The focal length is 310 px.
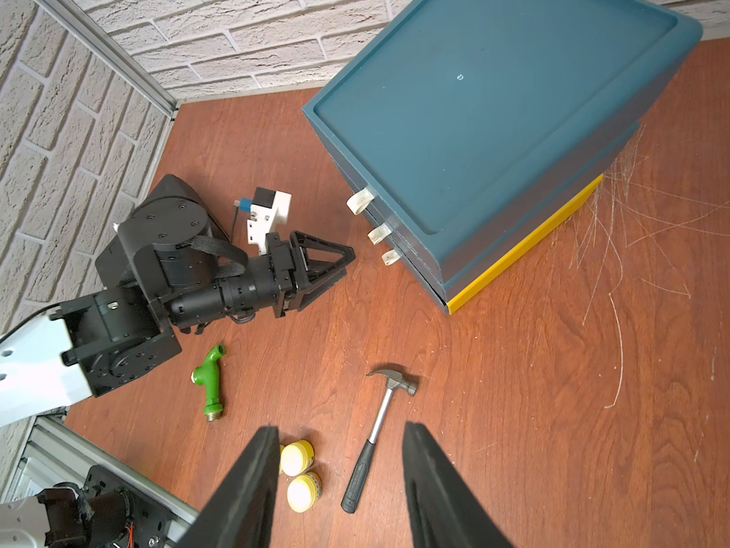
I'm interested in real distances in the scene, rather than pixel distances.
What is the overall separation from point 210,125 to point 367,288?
49.6 cm

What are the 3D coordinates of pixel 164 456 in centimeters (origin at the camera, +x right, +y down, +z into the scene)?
(-32.6, 27.6, 47.8)

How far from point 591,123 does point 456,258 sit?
10.8 cm

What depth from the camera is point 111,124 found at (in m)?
0.650

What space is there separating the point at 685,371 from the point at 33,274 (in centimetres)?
99.3

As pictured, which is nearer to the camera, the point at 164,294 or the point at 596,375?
the point at 164,294

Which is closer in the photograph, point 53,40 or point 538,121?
point 538,121

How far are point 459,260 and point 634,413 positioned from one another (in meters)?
0.265

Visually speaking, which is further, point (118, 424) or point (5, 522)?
point (118, 424)

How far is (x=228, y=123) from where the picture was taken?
2.022ft

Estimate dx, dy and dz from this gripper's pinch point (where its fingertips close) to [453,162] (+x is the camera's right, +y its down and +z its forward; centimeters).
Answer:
(6.6, -12.1, 12.0)

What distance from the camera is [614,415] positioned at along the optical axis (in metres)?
0.333

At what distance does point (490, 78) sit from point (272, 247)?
0.740 feet

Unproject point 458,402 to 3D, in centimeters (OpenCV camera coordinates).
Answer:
(10.9, 14.2, 37.7)

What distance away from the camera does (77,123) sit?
1.940 feet

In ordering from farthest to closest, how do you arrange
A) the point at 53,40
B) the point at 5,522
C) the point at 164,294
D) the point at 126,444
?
the point at 53,40 → the point at 126,444 → the point at 5,522 → the point at 164,294

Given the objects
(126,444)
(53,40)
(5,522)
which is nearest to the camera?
(5,522)

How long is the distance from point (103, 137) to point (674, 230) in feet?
3.243

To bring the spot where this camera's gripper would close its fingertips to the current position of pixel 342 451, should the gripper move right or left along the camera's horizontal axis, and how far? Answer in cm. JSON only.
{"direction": "left", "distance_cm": 2.4}

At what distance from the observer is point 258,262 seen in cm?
30.5

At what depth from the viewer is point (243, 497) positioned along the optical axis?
6.7 cm

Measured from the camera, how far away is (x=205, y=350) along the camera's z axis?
502mm

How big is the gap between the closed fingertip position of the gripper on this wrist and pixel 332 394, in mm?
346

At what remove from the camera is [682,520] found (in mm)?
303

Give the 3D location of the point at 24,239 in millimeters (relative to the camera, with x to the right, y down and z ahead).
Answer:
(-653, -61, 536)

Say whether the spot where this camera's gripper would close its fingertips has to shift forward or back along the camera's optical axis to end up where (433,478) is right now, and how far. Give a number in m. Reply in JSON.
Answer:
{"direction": "back", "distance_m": 0.021}

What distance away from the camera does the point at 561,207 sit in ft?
1.018
